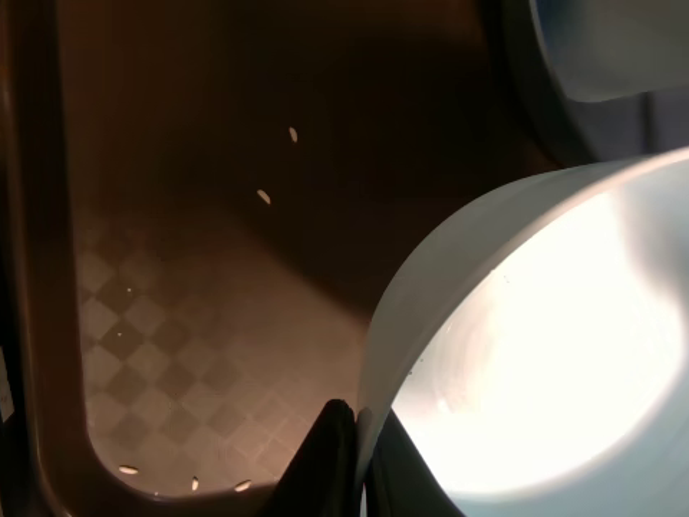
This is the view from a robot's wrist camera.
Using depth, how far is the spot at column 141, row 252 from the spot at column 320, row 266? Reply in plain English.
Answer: About 68 mm.
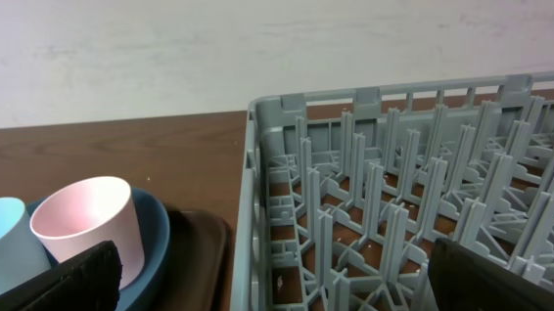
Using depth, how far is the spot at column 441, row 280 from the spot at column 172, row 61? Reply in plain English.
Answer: About 566 mm.
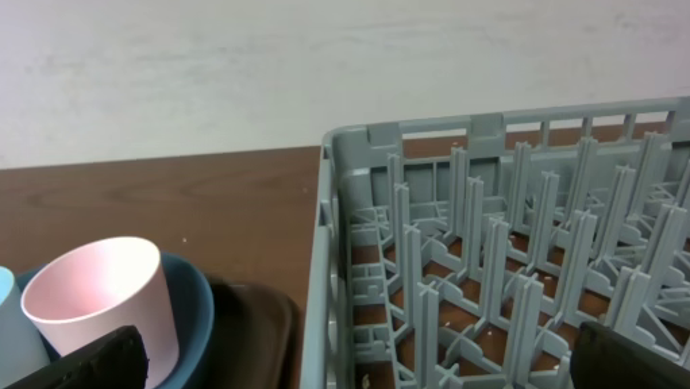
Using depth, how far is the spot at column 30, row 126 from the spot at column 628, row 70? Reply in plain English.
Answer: About 810 mm.
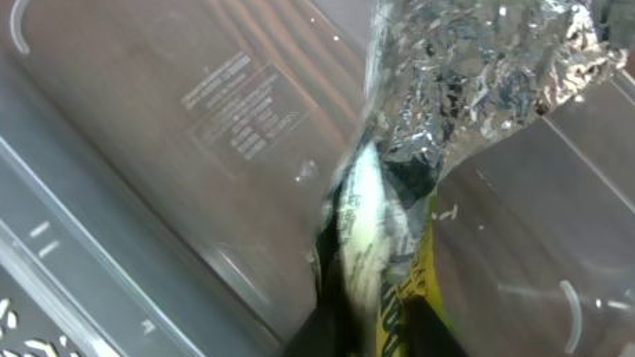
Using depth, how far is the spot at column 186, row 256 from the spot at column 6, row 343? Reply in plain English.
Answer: About 69 mm.
